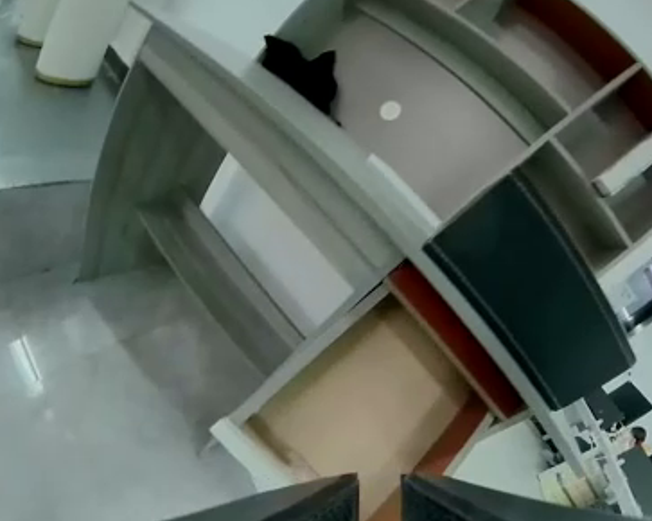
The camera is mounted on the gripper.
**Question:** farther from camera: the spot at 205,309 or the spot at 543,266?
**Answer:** the spot at 205,309

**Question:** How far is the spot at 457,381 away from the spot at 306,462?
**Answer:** 7.9 inches

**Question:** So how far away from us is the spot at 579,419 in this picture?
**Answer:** 77.2 inches

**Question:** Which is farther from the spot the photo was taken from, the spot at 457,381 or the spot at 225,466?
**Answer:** the spot at 225,466

